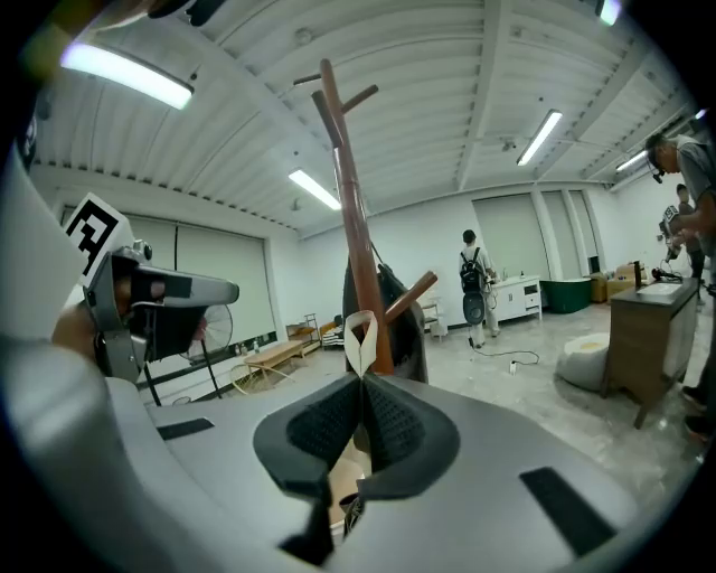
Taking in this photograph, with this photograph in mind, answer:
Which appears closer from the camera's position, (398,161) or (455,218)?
(398,161)

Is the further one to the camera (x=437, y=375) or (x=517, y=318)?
(x=517, y=318)

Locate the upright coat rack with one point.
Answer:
(342, 168)

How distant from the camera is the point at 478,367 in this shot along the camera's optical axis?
194.7 cm

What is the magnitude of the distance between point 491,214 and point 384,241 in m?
2.925

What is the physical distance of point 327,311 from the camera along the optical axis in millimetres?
5015

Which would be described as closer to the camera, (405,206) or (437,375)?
(437,375)

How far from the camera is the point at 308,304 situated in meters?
5.124

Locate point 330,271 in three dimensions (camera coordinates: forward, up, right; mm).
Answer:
(4904, 525, -891)

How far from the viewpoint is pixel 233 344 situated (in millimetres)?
3112

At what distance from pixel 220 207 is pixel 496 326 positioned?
5919 millimetres

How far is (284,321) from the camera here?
4.207m

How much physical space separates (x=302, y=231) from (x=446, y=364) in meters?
5.044

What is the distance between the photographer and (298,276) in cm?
485.8

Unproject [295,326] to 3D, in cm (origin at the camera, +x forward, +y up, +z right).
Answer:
(444.6, -100.9, -178.5)

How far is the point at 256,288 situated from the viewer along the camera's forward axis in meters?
3.873

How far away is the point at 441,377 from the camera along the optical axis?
6.607ft

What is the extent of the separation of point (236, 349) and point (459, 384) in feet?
13.361
